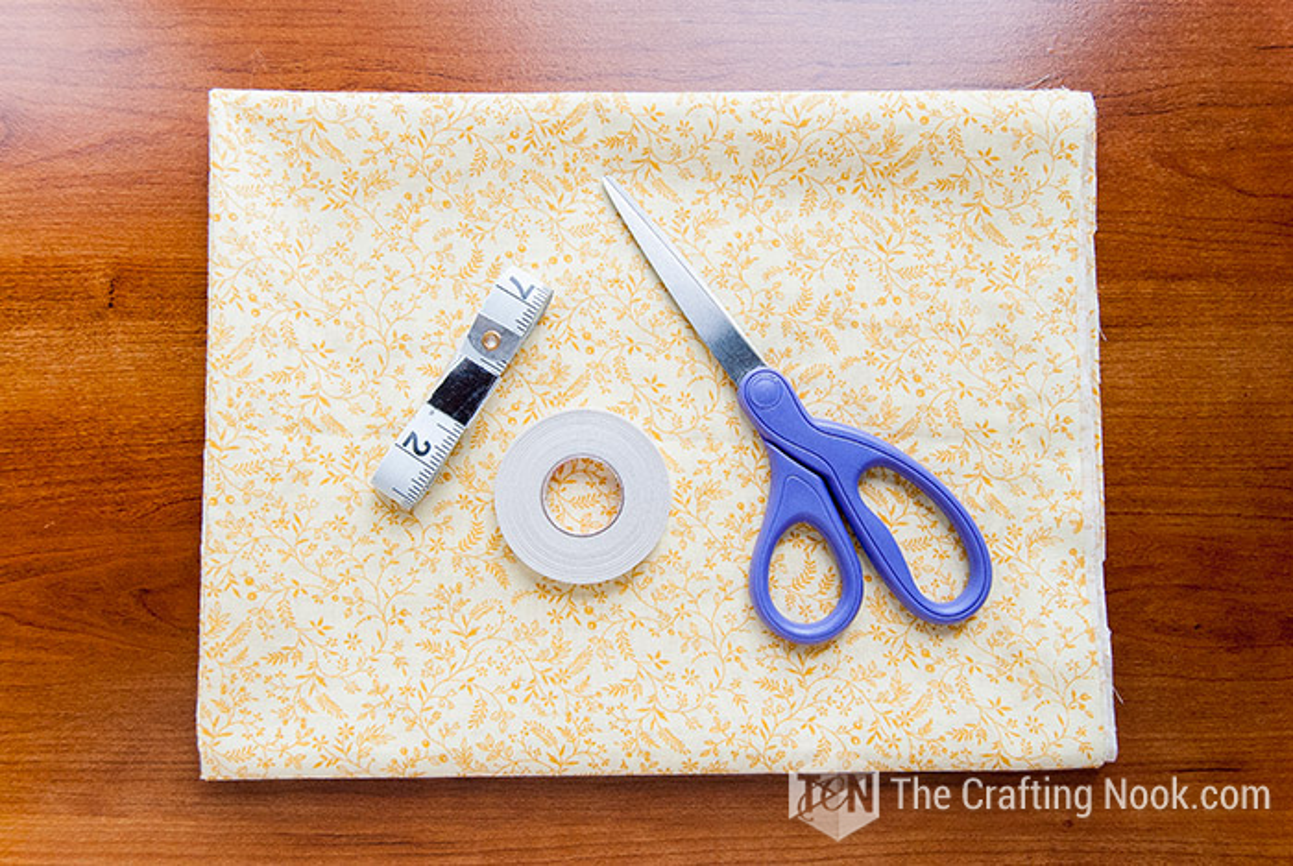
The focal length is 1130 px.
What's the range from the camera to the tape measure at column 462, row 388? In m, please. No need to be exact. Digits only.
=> 0.43
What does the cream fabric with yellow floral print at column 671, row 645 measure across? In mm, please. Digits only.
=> 342
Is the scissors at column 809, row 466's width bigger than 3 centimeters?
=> Yes.
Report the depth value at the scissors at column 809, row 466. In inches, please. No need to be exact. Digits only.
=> 17
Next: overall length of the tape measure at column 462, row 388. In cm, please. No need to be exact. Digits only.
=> 10
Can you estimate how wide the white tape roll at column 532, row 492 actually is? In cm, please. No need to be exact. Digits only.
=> 6
